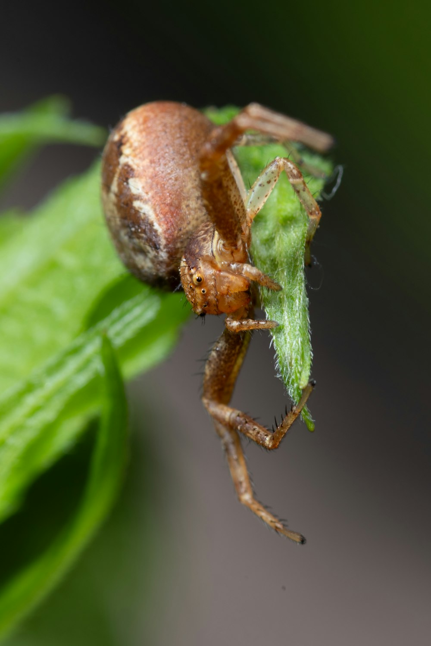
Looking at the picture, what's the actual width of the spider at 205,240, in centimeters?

Looks like 0.6 centimeters.

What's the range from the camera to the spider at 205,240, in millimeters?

Approximately 31 millimeters.

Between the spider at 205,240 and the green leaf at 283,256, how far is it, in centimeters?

It's about 0.4 centimeters.

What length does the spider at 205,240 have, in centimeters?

It comes to about 1.3 centimeters.

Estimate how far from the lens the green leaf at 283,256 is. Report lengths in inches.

Approximately 1.1 inches.

